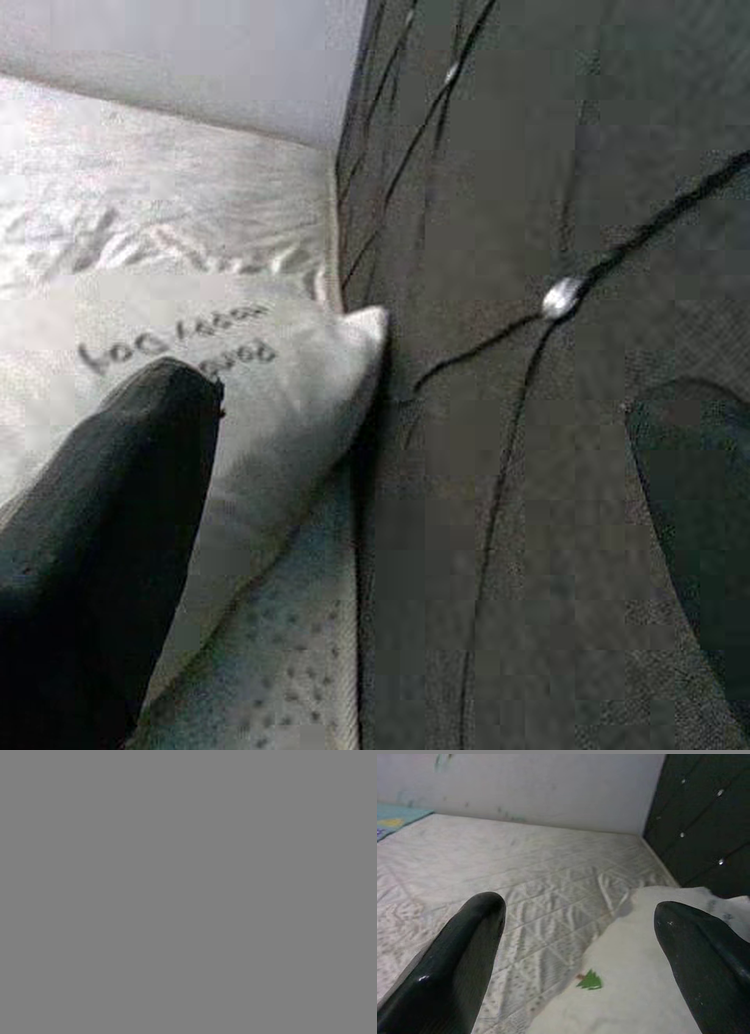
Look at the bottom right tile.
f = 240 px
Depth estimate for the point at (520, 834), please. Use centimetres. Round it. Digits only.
117

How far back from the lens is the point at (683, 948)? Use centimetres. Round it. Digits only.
8

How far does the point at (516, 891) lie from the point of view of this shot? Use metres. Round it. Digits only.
0.77

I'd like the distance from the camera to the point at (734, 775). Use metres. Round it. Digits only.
0.68

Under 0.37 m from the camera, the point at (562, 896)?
nope

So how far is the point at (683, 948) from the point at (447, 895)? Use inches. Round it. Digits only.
30

